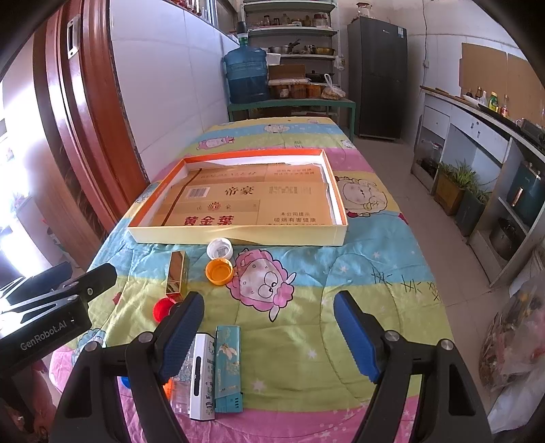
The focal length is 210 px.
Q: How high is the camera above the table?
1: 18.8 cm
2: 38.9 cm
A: 1
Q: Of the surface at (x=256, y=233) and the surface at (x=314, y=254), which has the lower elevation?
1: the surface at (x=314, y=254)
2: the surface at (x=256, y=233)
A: 1
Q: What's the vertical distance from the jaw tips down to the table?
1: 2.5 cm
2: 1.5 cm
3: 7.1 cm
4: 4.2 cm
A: 3
